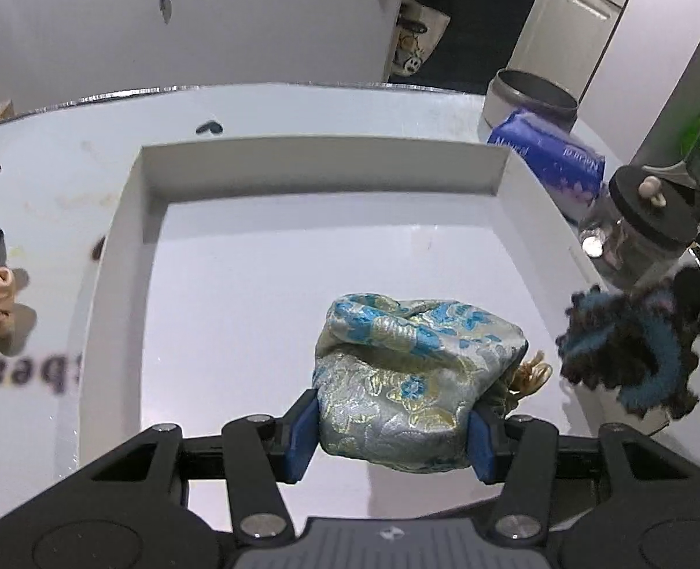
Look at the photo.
From where this photo was taken, how far away is pixel (632, 448)? Measure in inches. Round it.
About 3 inches.
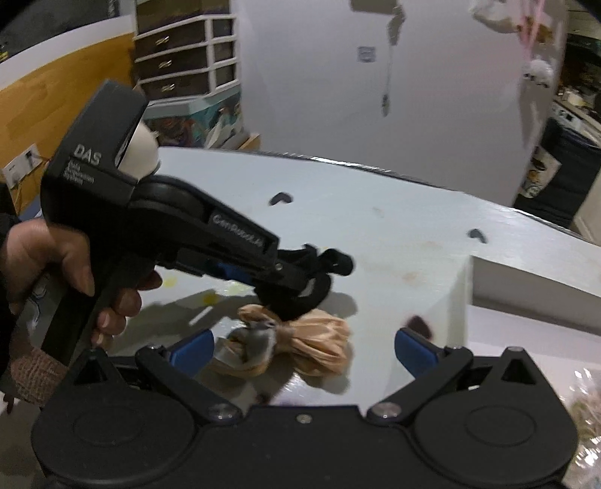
From where this photo was taken, how far away is pixel (485, 112)? Measure in inches. Round it.
About 28 inches.
